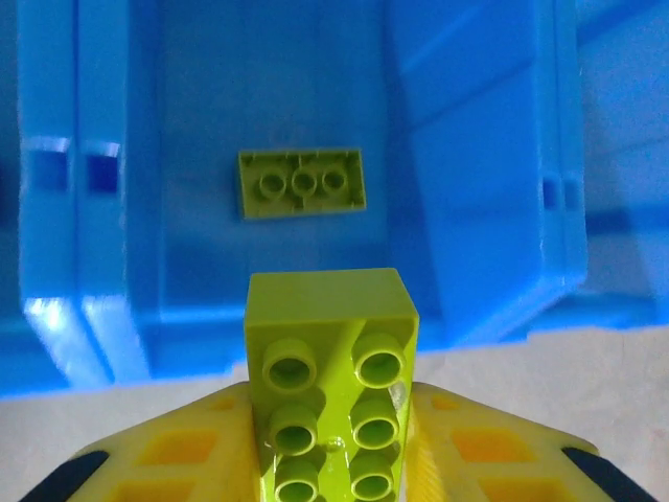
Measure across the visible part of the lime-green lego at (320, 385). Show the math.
Physical size ~ 3.0 cm
Opposite edges: (250, 385), (410, 385)
Apparent size = 410 - 250 = 160 px
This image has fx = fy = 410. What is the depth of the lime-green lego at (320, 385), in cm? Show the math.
Distance = focal length * physical size / apparent size = 410 * 3.0 / 160 = 7.7 cm
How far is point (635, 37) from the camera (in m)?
0.26
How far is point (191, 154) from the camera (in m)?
0.21
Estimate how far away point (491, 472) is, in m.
0.06
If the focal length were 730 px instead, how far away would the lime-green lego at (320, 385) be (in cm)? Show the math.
Distance = focal length * physical size / apparent size = 730 * 3.0 / 160 = 13.7 cm
